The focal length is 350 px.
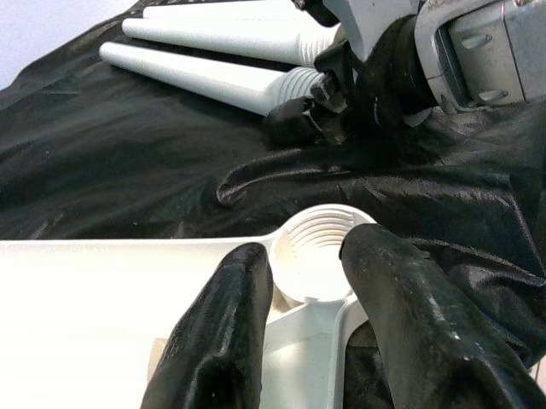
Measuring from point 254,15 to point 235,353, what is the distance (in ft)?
1.195

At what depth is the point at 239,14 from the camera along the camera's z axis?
0.367 m

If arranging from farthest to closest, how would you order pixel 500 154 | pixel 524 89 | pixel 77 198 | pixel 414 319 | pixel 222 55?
1. pixel 222 55
2. pixel 77 198
3. pixel 500 154
4. pixel 524 89
5. pixel 414 319

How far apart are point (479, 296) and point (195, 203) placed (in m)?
0.177

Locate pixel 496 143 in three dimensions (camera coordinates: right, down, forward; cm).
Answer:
(13.0, -3.6, 20.5)

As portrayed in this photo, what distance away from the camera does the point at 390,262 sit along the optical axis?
75mm

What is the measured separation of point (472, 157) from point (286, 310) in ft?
0.460

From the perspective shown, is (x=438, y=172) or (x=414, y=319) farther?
(x=438, y=172)

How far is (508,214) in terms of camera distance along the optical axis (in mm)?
178

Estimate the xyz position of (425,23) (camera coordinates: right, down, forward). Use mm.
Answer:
(64, -80, 151)

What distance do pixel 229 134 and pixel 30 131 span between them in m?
0.258

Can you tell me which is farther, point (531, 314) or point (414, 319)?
point (531, 314)

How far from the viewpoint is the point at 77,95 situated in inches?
16.98

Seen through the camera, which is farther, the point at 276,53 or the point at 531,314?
the point at 276,53

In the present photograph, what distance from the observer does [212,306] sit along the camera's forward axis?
2.66 inches

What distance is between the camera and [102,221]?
9.97 inches

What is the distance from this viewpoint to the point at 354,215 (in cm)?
17.7

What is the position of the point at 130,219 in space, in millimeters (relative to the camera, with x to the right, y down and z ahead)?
(-108, 11, 248)

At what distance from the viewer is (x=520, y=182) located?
185 millimetres

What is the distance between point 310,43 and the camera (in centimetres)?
29.5

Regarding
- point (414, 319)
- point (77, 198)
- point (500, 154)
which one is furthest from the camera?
point (77, 198)

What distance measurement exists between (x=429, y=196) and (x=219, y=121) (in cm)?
18.9

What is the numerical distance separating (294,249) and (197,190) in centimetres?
10.0
